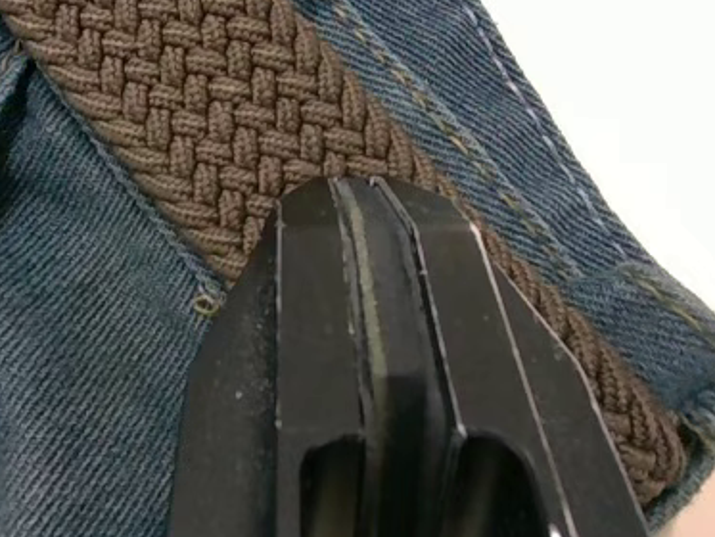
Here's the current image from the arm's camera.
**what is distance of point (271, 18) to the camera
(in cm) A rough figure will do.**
Approximately 9 centimeters.

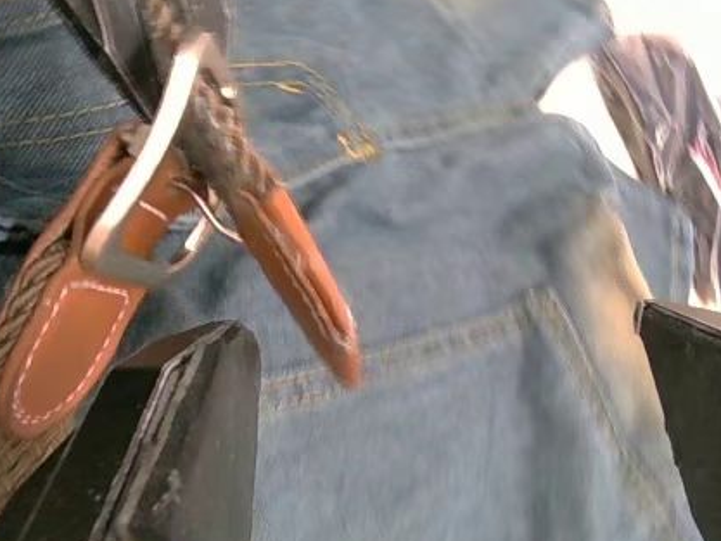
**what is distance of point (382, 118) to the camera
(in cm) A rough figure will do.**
Approximately 27 centimeters.

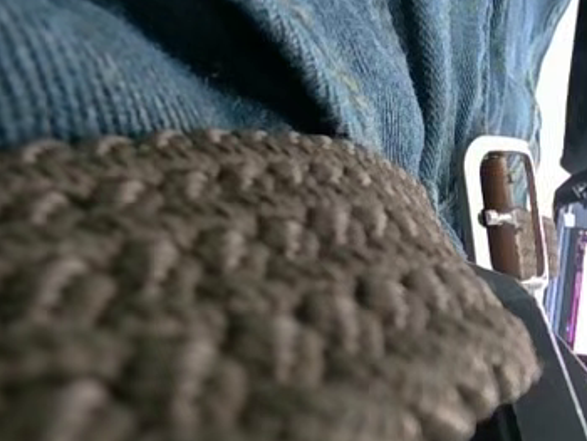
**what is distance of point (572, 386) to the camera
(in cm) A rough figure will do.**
Approximately 6 centimeters.

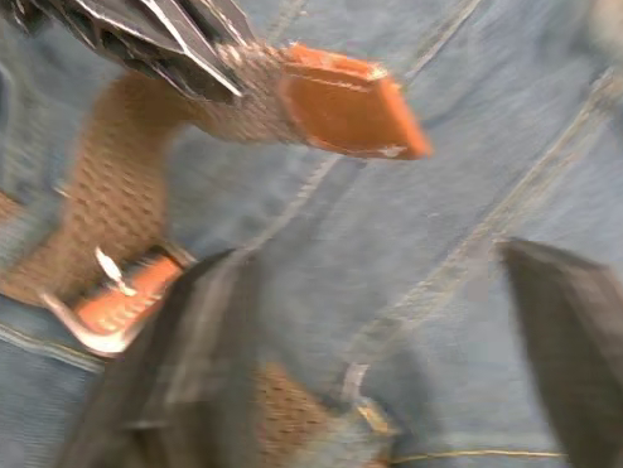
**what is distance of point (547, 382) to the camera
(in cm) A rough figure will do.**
Approximately 8 centimeters.

